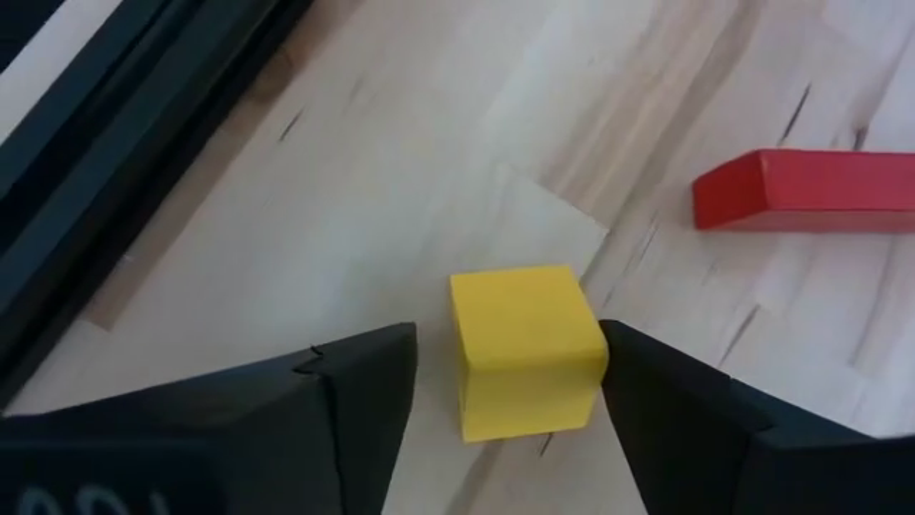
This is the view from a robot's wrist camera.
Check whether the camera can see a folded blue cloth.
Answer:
no
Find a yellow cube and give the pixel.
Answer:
(525, 348)
